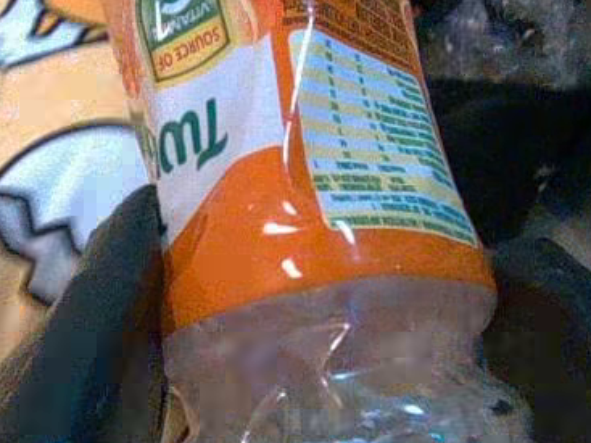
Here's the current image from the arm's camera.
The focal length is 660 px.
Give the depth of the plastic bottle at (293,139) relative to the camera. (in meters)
About 0.076 meters from the camera.
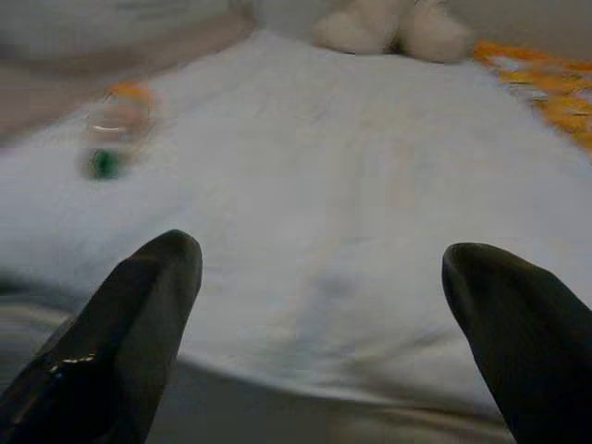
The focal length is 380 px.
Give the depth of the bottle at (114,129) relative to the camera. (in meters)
About 0.422 meters from the camera.
